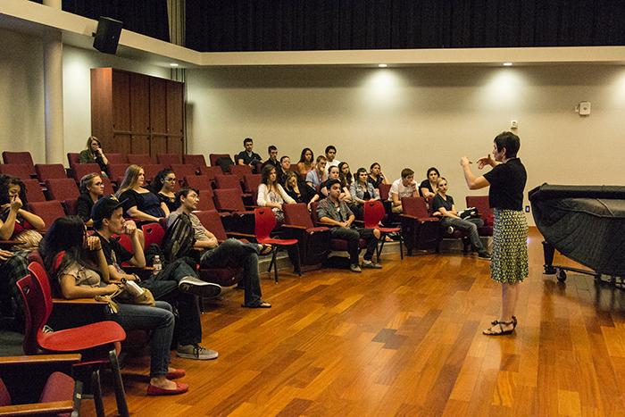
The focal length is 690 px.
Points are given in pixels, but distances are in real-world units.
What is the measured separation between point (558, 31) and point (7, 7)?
8.41m

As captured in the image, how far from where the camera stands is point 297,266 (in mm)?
7145

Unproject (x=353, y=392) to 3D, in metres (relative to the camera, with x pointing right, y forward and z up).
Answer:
(0.22, 3.70, -0.98)

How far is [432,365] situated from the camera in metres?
4.19

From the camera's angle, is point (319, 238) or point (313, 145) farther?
point (313, 145)

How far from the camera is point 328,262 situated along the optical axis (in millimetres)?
7727

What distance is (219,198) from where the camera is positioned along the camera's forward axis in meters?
7.64

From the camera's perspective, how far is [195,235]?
17.9 feet

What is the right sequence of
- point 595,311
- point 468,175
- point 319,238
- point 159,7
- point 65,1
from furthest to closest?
point 159,7, point 65,1, point 319,238, point 595,311, point 468,175

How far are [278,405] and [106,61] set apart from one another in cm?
915

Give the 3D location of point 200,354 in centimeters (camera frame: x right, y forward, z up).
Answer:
(-69, 424, -90)

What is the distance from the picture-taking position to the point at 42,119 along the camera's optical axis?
10.3m

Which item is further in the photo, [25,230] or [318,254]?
[318,254]

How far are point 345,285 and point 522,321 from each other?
1.89 m

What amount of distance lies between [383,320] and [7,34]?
7.09 meters

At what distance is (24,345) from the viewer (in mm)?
2994

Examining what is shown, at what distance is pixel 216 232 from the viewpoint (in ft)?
19.4

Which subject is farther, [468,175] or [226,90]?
[226,90]

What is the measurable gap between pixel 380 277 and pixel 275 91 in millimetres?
6781

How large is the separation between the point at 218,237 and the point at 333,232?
74.6 inches

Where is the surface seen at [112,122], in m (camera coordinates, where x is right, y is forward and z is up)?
(-3.10, 10.74, 1.33)

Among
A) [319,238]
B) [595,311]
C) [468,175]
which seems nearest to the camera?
[468,175]

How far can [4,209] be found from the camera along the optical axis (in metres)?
4.97
